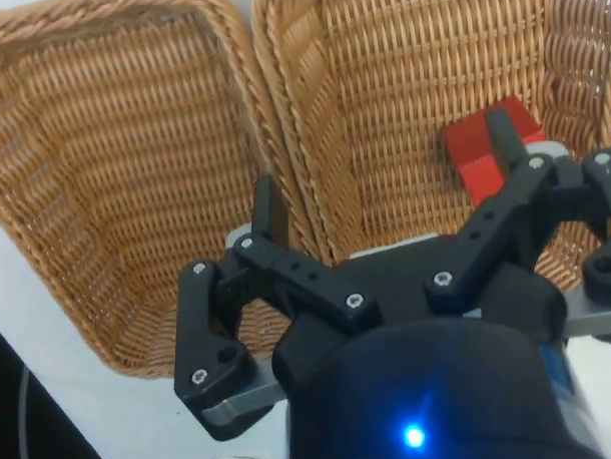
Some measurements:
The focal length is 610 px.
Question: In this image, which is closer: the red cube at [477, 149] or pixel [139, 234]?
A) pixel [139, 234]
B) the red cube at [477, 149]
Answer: B

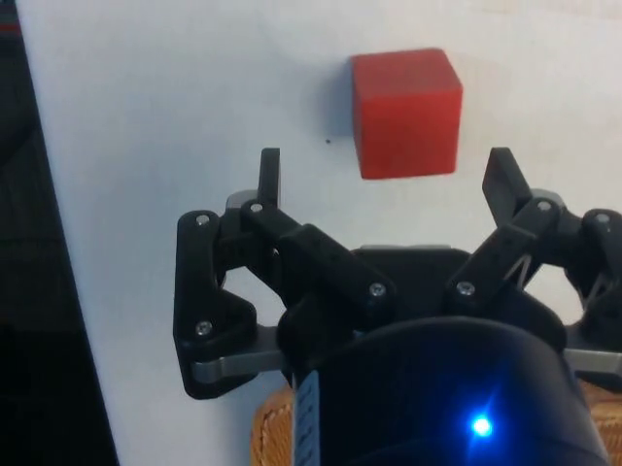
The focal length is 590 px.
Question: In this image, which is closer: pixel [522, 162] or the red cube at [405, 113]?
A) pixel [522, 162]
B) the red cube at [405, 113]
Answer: B

